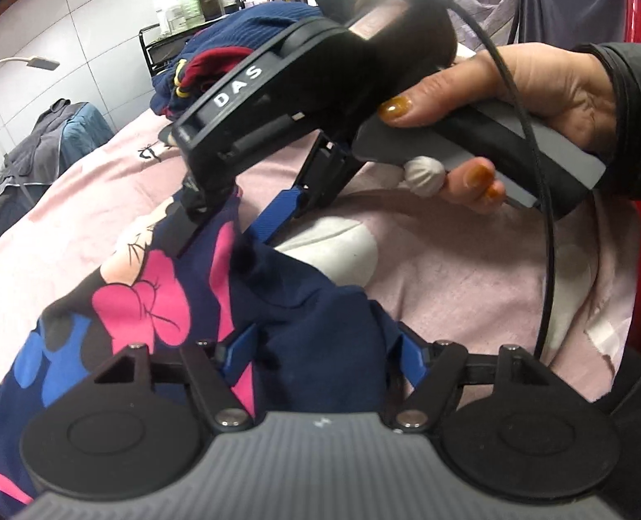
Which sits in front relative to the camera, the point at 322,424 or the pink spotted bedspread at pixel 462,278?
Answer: The point at 322,424.
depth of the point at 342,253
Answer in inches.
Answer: 7.6 inches, roughly.
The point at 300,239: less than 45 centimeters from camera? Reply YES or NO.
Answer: YES
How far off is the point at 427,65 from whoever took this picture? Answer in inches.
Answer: That's 4.6 inches.
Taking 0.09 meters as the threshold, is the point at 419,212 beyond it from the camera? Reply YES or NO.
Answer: YES
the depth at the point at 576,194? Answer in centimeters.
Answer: Around 10.1 centimeters.
